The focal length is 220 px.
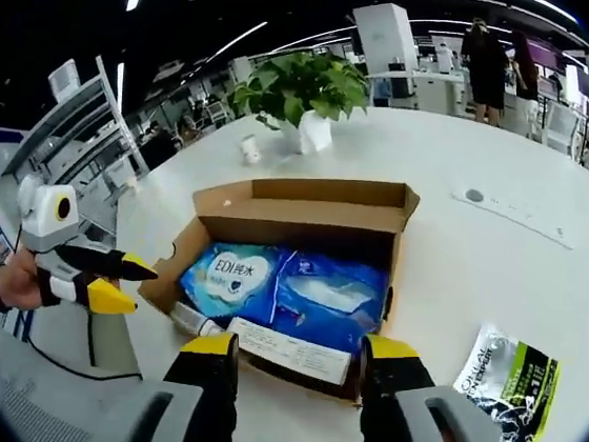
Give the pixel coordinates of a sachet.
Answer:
(508, 384)

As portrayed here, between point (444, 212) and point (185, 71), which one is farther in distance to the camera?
point (185, 71)

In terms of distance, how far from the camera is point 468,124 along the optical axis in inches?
23.00

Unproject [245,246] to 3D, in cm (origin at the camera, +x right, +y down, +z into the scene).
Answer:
(-7.1, 3.7, 31.5)

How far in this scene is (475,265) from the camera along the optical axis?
222 mm

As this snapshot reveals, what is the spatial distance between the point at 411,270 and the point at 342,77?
454mm

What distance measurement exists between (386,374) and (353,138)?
0.679 metres

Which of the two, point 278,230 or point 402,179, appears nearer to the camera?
point 278,230

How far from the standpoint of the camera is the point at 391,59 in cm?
366.5

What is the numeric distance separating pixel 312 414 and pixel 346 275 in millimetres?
151

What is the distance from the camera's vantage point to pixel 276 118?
0.546m

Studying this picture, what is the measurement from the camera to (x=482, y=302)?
182 millimetres

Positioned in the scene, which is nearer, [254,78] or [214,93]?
[254,78]

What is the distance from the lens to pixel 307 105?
1.630 feet

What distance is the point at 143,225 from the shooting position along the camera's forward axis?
1.972ft

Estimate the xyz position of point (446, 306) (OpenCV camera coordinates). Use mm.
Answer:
(176, 97, 200)

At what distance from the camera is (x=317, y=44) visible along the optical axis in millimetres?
4550

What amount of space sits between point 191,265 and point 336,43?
6.270 metres

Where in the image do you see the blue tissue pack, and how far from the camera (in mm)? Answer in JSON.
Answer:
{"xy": [231, 274], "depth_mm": 290}
